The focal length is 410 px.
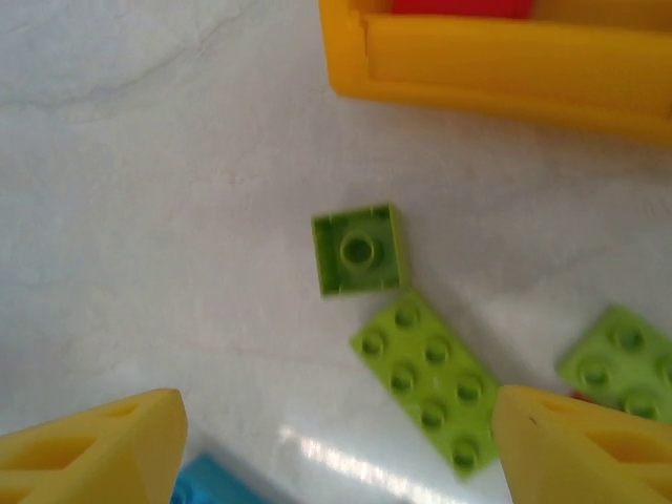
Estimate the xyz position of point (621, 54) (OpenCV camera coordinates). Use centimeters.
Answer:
(7.6, -5.2, 10.7)

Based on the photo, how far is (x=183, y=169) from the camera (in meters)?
0.206

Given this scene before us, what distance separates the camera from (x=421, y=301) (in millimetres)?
149

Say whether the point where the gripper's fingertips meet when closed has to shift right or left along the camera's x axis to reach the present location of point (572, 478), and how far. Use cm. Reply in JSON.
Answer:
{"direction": "right", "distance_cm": 3.7}

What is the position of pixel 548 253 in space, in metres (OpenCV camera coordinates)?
(0.080, 0.000, 0.151)

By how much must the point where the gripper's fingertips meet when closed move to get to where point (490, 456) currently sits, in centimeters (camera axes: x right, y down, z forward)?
(5.3, 3.4, 4.6)

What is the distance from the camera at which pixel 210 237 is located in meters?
0.200

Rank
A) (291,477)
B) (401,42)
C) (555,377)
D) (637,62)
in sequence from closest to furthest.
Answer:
(637,62) → (401,42) → (555,377) → (291,477)

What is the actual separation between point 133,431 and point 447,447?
0.110m

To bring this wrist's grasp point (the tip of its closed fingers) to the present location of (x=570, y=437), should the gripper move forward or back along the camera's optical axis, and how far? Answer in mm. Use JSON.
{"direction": "back", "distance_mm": 27}

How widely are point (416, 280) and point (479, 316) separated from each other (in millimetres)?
28

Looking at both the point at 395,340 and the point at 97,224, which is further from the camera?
the point at 97,224

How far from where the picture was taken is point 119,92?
0.222 meters

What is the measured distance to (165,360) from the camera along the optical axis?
0.679 ft

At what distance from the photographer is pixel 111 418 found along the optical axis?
0.076 metres

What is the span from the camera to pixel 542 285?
15.2 cm

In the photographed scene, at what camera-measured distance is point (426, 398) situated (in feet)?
0.480

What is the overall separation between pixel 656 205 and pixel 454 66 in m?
0.086

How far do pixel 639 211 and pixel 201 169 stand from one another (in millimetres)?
184

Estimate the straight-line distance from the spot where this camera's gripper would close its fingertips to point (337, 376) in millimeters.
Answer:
86

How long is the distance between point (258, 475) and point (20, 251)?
192 mm

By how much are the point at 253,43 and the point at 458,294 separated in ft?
0.486

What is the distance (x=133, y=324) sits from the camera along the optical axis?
214mm

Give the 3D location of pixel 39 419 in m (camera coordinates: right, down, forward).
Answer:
(-0.168, 0.096, 0.235)

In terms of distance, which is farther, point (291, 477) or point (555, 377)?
point (291, 477)

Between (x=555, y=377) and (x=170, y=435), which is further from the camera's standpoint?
(x=555, y=377)

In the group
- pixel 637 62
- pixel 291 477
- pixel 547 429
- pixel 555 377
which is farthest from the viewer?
pixel 291 477
